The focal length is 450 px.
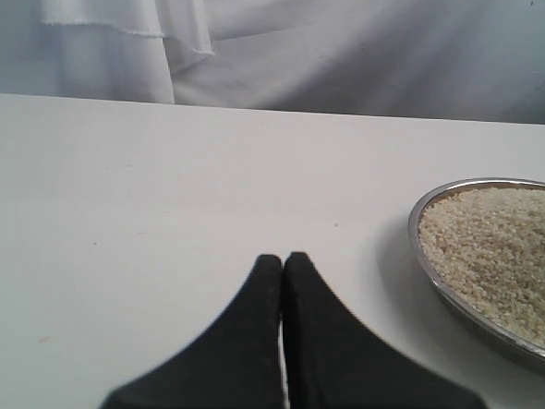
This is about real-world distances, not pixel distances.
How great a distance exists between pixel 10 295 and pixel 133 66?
0.46 metres

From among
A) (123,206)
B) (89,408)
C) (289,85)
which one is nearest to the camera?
(89,408)

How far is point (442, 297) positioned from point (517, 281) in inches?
2.54

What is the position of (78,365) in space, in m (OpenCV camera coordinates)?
(-0.130, 0.108, 0.316)

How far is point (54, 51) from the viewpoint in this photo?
2.426ft

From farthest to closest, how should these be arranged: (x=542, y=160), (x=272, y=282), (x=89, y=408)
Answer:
(x=542, y=160) > (x=89, y=408) > (x=272, y=282)

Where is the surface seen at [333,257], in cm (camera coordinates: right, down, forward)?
(5.3, 4.6, 40.0)

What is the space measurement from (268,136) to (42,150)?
0.900 feet

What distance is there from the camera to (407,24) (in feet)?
2.57

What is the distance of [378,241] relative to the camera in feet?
1.37

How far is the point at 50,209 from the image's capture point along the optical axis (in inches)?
17.83

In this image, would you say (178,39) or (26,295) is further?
(178,39)

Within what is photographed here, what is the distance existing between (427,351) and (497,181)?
0.20m

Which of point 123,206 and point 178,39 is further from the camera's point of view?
point 178,39

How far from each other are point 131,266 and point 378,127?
394 mm

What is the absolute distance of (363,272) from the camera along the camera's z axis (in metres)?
0.39

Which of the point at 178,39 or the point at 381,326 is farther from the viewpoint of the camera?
the point at 178,39

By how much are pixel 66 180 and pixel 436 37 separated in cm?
65.3

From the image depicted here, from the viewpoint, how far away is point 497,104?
0.86 meters

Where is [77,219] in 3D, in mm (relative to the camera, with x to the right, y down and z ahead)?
(-186, 14, 441)

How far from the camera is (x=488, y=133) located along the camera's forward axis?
620 mm

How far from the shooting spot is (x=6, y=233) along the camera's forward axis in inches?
16.66

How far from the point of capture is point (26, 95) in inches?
29.09
